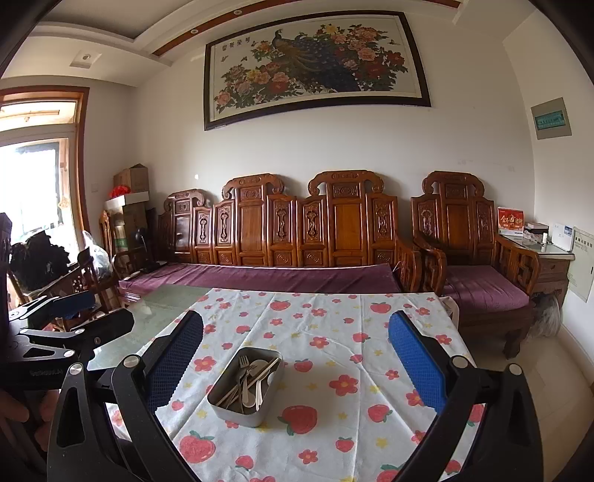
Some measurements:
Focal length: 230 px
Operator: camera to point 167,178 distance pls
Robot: about 6.2 feet
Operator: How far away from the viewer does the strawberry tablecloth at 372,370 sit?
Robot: about 1.6 feet
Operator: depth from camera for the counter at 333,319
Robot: about 2.4 feet
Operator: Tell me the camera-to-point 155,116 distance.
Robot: about 5.7 feet
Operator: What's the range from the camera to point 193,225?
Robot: about 6.0 feet
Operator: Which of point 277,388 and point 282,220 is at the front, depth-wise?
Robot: point 277,388
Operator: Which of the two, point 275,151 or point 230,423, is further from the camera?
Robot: point 275,151
